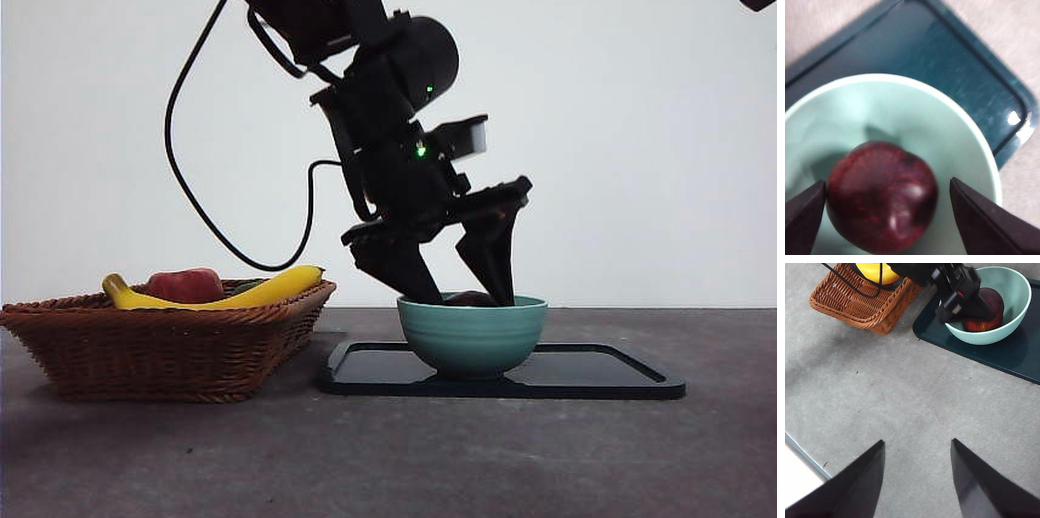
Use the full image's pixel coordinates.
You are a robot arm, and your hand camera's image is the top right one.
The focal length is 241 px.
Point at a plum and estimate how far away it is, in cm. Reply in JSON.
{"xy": [882, 196], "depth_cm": 9.7}
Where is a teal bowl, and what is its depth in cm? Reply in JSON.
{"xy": [789, 137], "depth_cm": 12.9}
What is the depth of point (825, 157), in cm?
16.7
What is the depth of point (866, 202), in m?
0.098
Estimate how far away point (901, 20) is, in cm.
20.3
